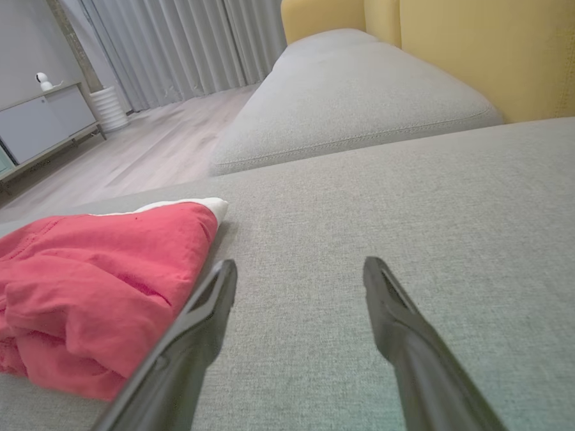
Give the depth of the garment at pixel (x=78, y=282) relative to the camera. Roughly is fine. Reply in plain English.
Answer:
In this image, the depth of the garment at pixel (x=78, y=282) is roughly 0.16 meters.
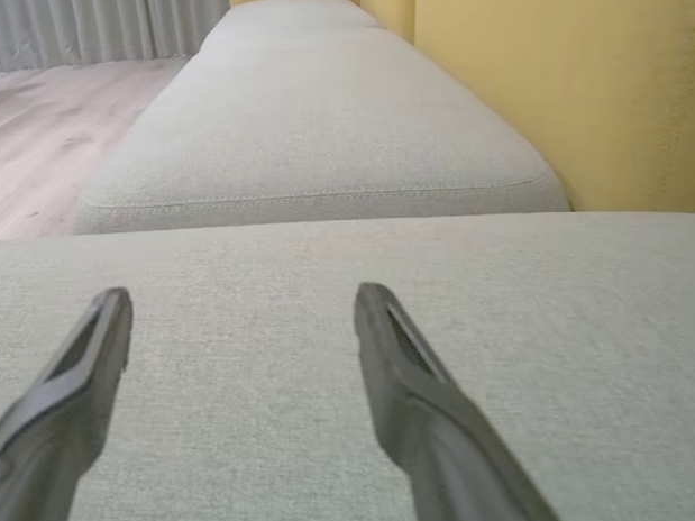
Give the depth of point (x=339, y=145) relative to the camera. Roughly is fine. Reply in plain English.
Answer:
In this image, the depth of point (x=339, y=145) is roughly 0.64 meters.
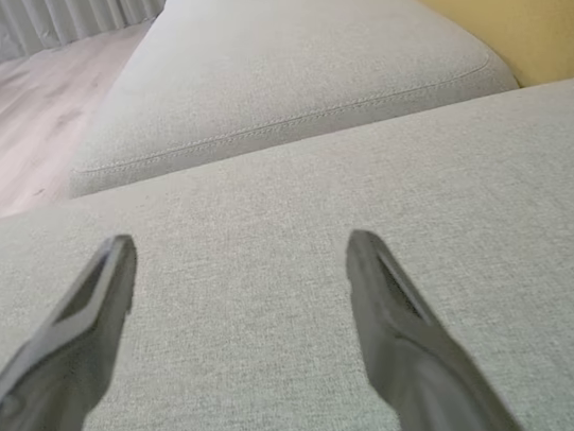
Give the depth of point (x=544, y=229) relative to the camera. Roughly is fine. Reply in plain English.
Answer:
In this image, the depth of point (x=544, y=229) is roughly 0.27 meters.
